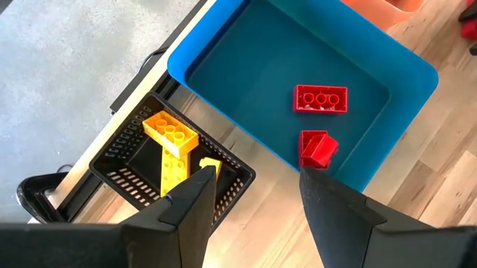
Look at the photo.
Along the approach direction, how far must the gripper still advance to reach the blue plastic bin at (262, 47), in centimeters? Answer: I'd say 26 centimeters.
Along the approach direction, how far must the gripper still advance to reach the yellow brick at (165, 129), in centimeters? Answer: I'd say 18 centimeters.
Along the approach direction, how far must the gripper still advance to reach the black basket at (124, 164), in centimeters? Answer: I'd say 18 centimeters.
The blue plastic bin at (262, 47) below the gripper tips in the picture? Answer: No.
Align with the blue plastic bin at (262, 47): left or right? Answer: The answer is right.
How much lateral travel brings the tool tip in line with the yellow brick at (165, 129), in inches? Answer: Maybe 4 inches to the left.
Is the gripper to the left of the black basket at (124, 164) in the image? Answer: No
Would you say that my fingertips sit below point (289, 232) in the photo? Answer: No.
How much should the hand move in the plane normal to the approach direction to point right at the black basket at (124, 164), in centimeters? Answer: The gripper should go 16 centimeters to the left and 9 centimeters down.
